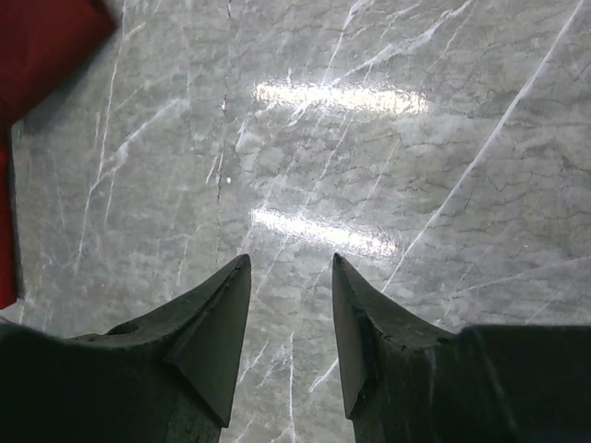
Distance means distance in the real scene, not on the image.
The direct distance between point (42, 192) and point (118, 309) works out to 16.0 cm.
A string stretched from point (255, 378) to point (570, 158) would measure 26.9 cm.
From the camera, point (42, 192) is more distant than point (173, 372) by 33.5 cm.
